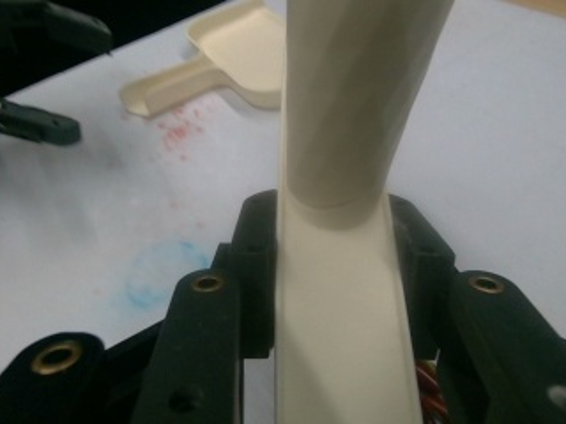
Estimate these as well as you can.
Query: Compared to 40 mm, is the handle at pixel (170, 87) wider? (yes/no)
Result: No.
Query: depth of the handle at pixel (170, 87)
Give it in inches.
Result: Around 13 in.
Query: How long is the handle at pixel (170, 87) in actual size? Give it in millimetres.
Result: Around 85 mm.
